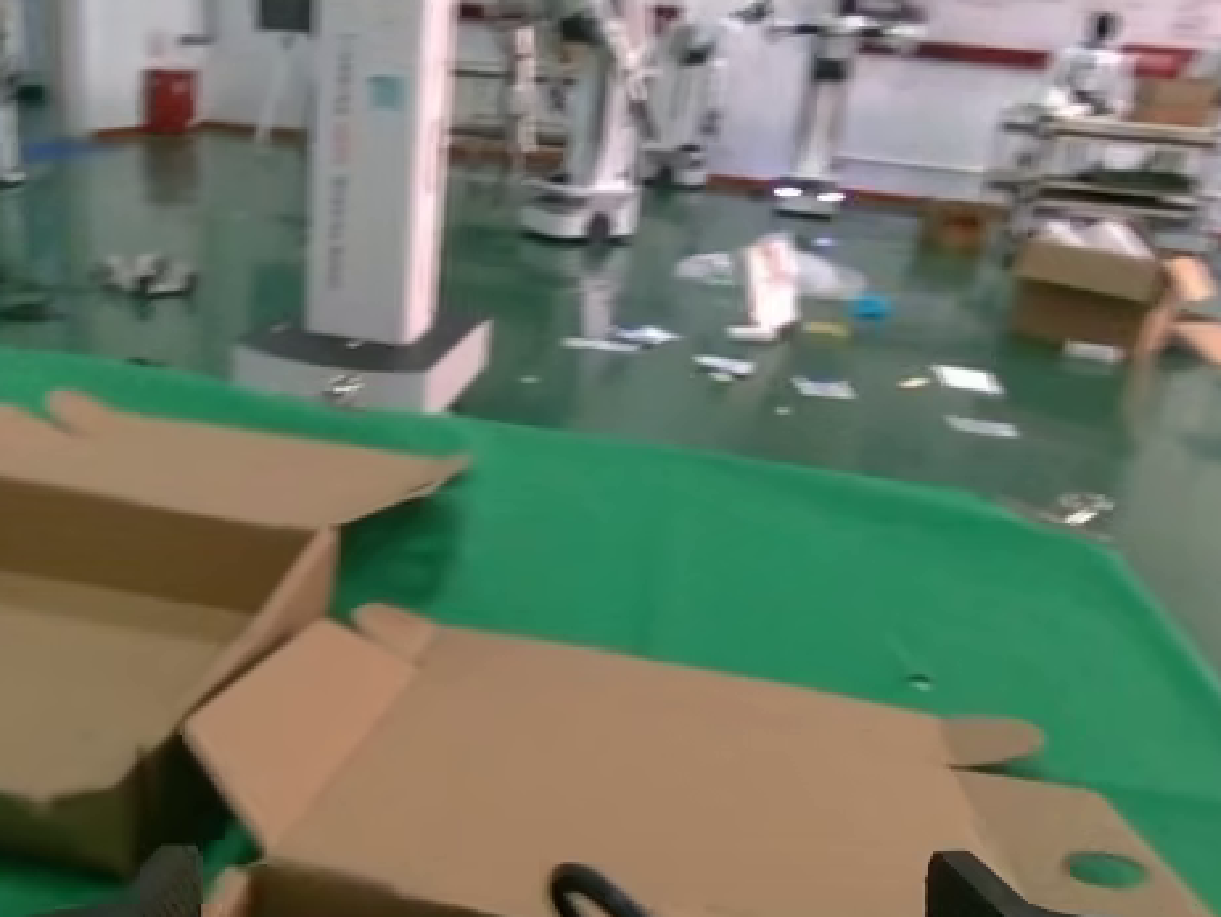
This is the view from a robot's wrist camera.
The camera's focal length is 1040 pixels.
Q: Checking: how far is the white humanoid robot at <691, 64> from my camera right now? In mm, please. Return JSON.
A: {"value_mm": 6642}
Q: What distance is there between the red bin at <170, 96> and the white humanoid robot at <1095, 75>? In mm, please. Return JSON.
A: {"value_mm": 5794}
